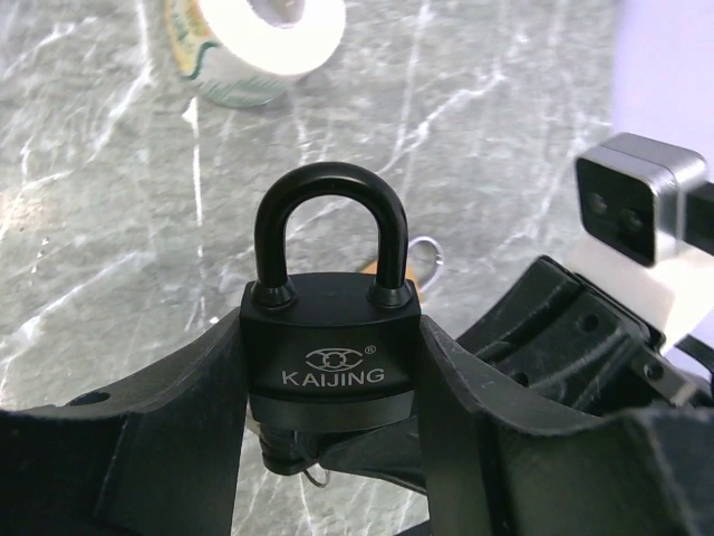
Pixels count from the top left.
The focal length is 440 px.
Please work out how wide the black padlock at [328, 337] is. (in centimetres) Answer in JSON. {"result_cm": 5.2}
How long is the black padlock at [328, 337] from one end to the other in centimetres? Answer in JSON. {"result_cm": 7.9}
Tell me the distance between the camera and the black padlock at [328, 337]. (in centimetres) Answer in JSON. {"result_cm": 12.0}
